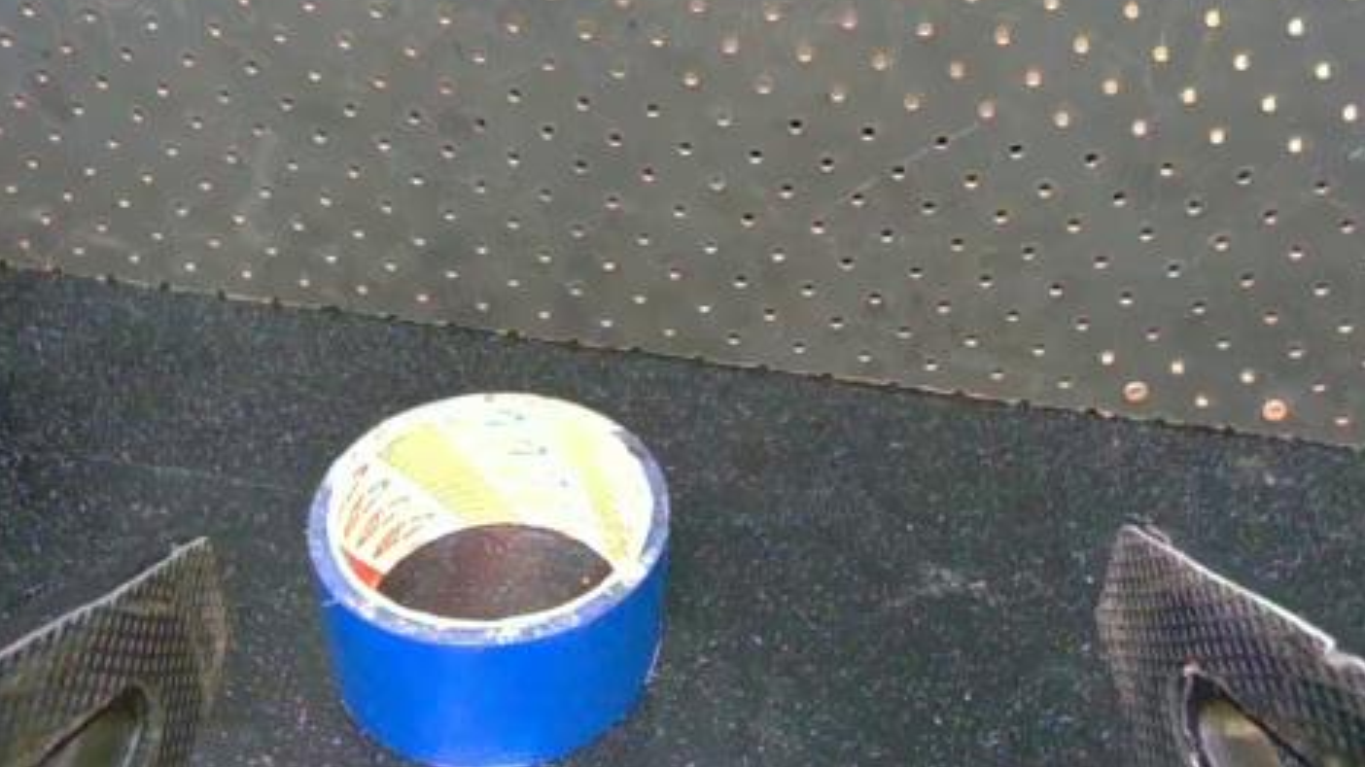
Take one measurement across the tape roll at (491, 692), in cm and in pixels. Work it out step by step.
True span ≈ 8.1 cm
Edges: (319, 580), (663, 580)
Apparent span = 663 - 319 = 344 px
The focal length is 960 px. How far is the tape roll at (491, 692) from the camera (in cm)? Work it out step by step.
Distance from the camera = focal length · true span / apparent span = 960 · 8.1 / 344 = 22.6 cm
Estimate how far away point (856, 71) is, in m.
0.333
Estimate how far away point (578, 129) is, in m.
0.366
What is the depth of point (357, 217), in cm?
40.3
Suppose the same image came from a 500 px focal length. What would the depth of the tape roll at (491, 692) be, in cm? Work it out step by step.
Distance from the camera = focal length · true span / apparent span = 500 · 8.1 / 344 = 11.8 cm
